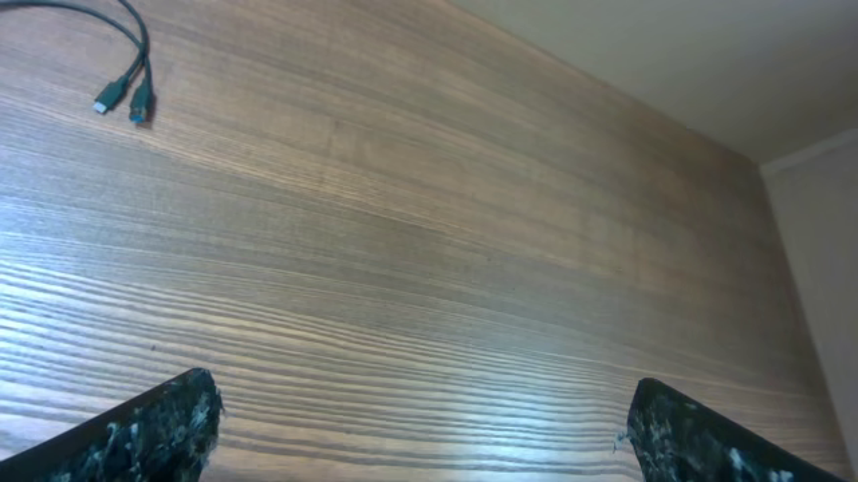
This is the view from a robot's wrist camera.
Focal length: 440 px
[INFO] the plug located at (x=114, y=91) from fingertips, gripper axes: 27.8 centimetres to the left / 2.5 centimetres up / 32.7 centimetres forward
